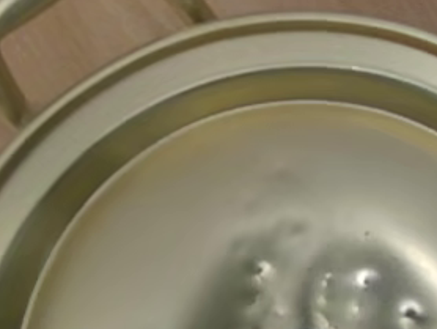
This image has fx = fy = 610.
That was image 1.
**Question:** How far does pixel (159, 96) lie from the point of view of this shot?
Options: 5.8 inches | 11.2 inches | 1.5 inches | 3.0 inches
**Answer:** 5.8 inches

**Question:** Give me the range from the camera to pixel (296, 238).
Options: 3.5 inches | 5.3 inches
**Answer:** 5.3 inches

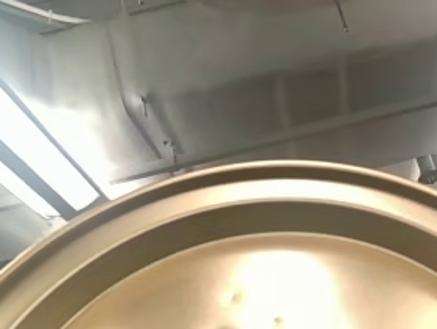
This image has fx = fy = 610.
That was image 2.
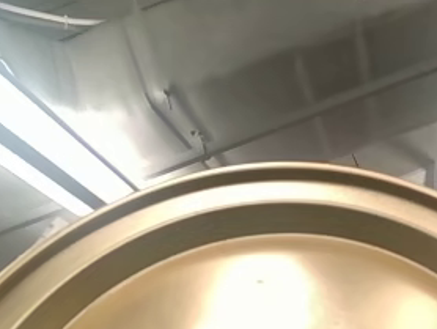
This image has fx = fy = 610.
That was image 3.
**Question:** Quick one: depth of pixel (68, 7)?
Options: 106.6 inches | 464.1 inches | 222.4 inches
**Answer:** 106.6 inches

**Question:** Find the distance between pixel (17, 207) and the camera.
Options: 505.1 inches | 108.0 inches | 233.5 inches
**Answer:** 108.0 inches

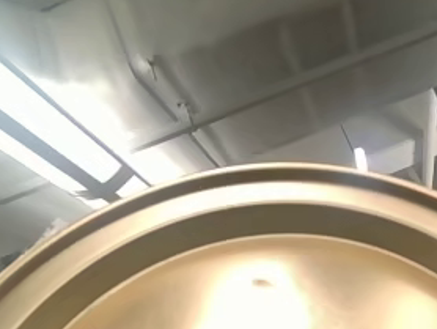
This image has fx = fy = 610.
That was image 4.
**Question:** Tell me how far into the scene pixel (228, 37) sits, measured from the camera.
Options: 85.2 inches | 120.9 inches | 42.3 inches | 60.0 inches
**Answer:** 85.2 inches

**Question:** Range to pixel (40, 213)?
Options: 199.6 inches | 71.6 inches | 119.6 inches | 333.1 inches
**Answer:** 119.6 inches

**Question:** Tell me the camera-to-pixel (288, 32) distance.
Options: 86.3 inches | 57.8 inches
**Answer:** 86.3 inches

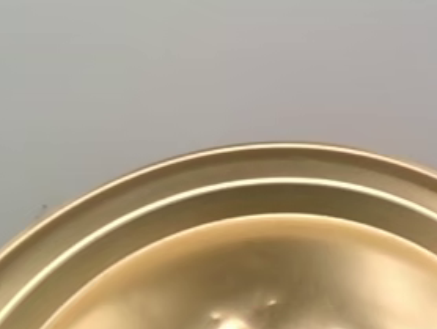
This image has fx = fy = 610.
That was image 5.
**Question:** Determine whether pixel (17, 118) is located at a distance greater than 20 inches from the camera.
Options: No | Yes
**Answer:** No

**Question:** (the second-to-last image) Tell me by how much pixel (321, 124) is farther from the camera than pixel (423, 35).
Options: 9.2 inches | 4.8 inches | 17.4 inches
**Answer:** 17.4 inches

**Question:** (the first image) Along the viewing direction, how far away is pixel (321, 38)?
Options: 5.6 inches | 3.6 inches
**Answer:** 5.6 inches

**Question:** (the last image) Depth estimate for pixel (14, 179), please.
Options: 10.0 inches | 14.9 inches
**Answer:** 14.9 inches

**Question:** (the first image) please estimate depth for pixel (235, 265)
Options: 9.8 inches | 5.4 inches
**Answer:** 5.4 inches

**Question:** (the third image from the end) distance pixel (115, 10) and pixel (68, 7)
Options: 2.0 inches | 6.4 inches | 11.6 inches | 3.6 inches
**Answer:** 11.6 inches

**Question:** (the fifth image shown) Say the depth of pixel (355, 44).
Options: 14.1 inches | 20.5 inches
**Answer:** 14.1 inches

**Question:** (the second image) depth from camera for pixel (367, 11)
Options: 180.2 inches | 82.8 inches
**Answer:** 82.8 inches

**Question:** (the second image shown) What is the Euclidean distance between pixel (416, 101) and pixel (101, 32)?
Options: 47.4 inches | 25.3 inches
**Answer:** 47.4 inches

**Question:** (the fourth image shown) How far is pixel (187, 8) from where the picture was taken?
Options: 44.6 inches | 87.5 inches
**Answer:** 87.5 inches

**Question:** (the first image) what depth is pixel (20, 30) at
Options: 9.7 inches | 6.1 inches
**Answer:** 9.7 inches

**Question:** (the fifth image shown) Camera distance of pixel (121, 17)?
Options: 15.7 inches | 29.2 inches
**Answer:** 15.7 inches

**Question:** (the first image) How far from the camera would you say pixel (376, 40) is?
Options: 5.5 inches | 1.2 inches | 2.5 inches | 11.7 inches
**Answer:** 5.5 inches

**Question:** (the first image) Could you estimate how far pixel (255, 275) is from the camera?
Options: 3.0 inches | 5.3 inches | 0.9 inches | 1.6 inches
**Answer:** 5.3 inches

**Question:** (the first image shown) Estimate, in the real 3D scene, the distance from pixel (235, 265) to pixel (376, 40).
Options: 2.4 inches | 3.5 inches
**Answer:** 2.4 inches

